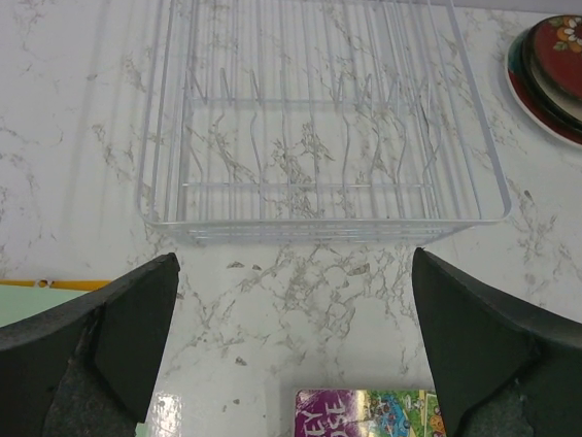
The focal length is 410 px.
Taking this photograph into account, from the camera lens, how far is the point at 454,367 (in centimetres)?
10.8

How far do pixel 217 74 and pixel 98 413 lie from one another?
1.524 feet

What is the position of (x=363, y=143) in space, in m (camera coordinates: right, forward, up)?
(0.086, 0.481, 0.089)

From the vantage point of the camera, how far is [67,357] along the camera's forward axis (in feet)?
0.264

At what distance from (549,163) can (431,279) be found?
0.481m

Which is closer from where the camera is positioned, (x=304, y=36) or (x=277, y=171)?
(x=277, y=171)

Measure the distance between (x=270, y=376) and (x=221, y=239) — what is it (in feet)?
0.462

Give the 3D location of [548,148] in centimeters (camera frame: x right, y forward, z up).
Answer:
(33.5, 51.3, 9.0)

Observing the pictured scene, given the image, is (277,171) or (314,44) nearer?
(277,171)

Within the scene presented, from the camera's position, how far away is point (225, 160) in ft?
1.482

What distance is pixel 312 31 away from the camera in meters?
0.544

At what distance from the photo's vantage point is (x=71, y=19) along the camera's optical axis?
0.505 meters

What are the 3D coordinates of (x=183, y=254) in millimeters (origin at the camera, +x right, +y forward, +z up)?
(-107, 405, -35)

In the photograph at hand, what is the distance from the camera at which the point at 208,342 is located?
0.376m

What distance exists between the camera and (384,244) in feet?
1.422

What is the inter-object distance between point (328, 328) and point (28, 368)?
0.343 metres

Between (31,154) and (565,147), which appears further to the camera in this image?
(565,147)

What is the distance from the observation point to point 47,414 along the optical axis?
0.244ft

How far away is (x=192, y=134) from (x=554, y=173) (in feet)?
1.471

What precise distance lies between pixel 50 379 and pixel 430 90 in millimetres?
544

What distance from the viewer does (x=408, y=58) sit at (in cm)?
54.6

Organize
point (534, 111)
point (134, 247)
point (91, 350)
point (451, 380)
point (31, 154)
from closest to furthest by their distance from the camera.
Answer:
1. point (91, 350)
2. point (451, 380)
3. point (134, 247)
4. point (31, 154)
5. point (534, 111)

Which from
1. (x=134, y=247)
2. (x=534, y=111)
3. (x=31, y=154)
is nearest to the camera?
(x=134, y=247)
